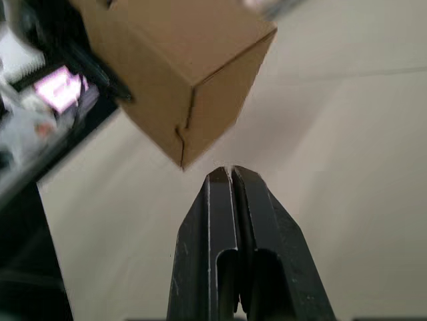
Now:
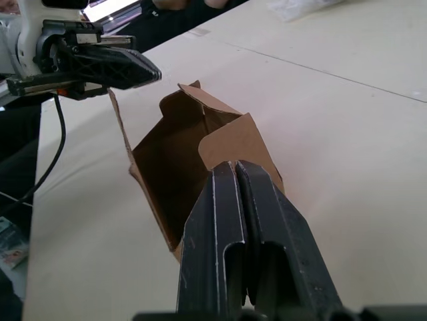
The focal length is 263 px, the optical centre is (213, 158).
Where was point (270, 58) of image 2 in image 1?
hidden
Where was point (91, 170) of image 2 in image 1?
[102, 205]
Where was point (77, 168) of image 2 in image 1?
[90, 209]
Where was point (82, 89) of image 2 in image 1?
moved
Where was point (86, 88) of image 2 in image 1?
moved
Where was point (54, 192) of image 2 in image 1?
[77, 232]
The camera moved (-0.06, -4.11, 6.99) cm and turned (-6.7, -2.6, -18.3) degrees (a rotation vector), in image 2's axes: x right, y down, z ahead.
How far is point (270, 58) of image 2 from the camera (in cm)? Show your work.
Match in image 1: hidden, so can't triangulate
Estimated depth: about 37.7 cm
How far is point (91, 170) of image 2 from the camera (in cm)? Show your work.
Match in image 1: (102, 205)
Lens distortion: small
Without the rotation = (102, 205) rotated by (6.7, 2.6, 18.3) degrees = (112, 139)
Parallax in y = 139 - 170 = -31 px
Pixels from centre = 139 - 158 = -19 px
Depth = (focal length * move down - pixels from centre * move ahead) / parallax = (263 * (-4.11) - (-19) * 6.99) / (-31) = (-1080.93 - (-132.81)) / (-31) = -948.12 / (-31) = 30.6 cm
